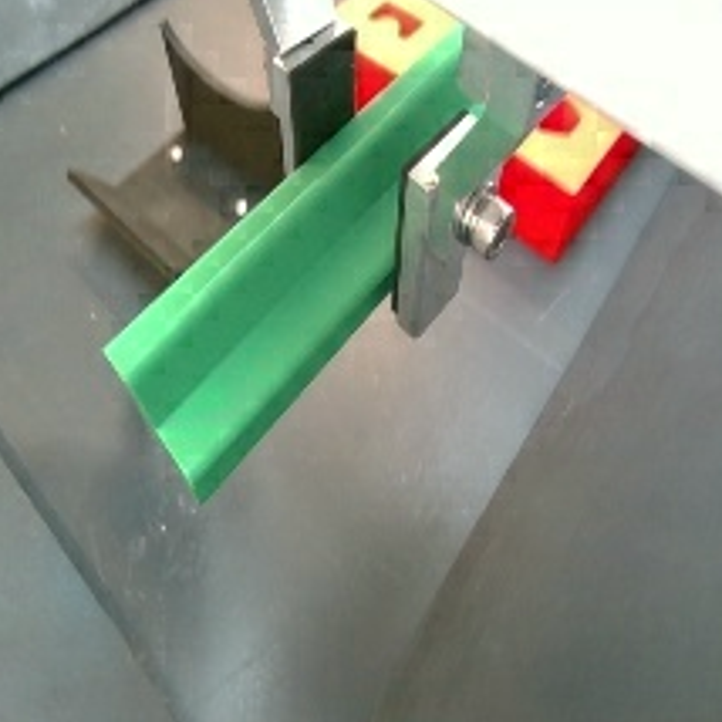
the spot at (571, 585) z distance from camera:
0.212 metres
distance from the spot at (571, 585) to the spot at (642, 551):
0.028 metres
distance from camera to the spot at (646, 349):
0.283 metres
